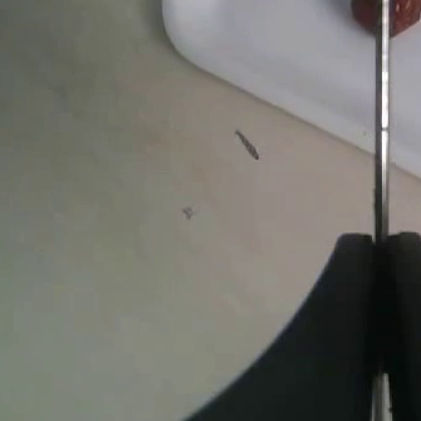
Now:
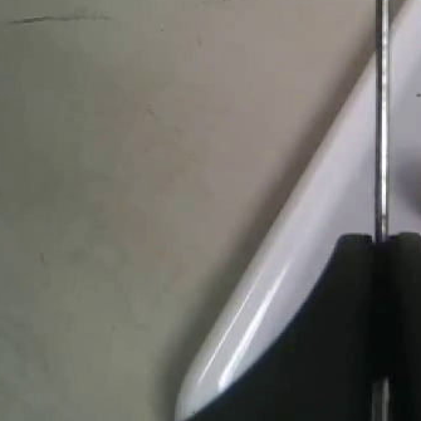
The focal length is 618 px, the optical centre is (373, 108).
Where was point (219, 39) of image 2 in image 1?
out of view
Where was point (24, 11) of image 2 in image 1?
out of view
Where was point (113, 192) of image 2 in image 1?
out of view
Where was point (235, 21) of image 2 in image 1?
out of view
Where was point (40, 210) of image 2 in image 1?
out of view
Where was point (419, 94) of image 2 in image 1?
out of view
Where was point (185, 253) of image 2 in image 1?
out of view
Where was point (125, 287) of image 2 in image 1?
out of view
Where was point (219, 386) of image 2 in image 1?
out of view
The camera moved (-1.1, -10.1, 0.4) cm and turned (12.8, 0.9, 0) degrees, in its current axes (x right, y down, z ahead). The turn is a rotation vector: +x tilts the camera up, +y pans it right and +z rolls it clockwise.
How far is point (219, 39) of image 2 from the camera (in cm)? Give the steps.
Same point in image 1: out of view, so can't triangulate
Depth ≈ 32.6 cm
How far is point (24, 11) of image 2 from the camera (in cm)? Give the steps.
Same point in image 1: out of view, so can't triangulate
Depth ≈ 35.9 cm
